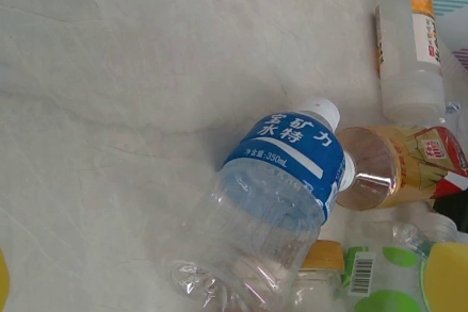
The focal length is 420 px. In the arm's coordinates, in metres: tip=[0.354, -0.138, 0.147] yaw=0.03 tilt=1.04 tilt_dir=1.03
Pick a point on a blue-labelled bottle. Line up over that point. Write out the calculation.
Blue-labelled bottle: pixel (241, 247)
Where the gripper would land: (16, 265)
Error right in the picture ≈ 0.089 m
Error up in the picture ≈ 0.007 m
Picture right, in the arm's axes = (cos(yaw), sin(yaw)) = (cos(0.03), sin(0.03)) = (1.000, 0.030)
Picture up, in the arm's axes = (-sin(yaw), cos(yaw)) = (-0.030, 1.000)
Move = error right * picture right + error up * picture up = 0.089 * (1.000, 0.030) + 0.007 * (-0.030, 1.000) = (0.089, 0.010) m
New position = tip + move = (0.354, -0.138) + (0.089, 0.010) = (0.443, -0.128) m
Length of the move = sqrt(0.089^2 + 0.010^2) = 0.090 m
Already lined up (within 0.02 m)? 0.090 >= 0.02, so no
